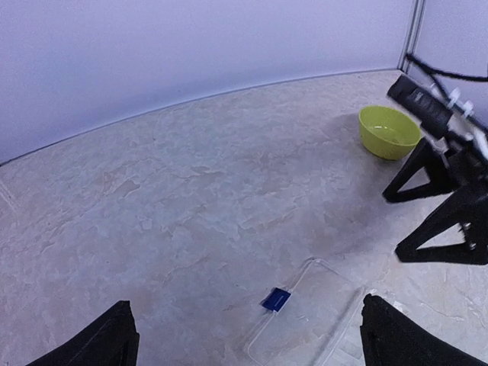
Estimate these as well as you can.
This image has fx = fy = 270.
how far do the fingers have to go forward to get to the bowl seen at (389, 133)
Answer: 35.8 cm
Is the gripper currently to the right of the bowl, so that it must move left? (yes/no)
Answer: no
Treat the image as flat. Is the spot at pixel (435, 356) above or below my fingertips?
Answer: below
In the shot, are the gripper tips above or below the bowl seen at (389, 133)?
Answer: below
